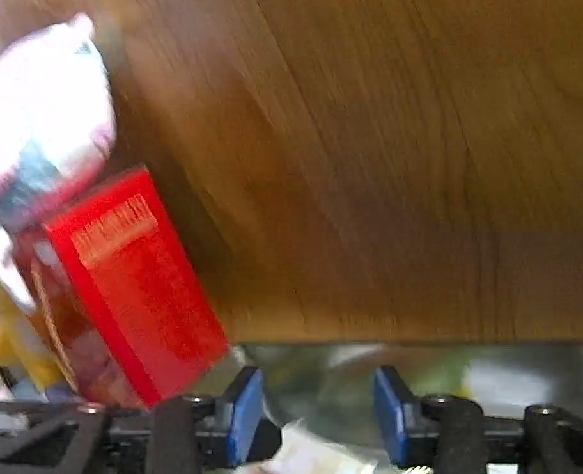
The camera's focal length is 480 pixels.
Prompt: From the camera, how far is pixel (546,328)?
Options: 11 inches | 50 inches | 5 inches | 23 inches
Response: 11 inches

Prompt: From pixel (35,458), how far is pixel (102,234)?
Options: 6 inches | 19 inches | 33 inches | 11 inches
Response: 11 inches

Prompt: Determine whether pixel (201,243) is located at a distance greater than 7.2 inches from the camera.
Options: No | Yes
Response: Yes

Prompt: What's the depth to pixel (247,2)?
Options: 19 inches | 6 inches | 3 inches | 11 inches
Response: 11 inches

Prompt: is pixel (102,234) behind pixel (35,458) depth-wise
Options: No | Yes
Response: Yes

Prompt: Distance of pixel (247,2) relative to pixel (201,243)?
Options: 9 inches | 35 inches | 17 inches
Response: 9 inches

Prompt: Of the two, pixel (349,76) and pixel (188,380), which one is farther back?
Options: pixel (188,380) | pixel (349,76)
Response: pixel (188,380)

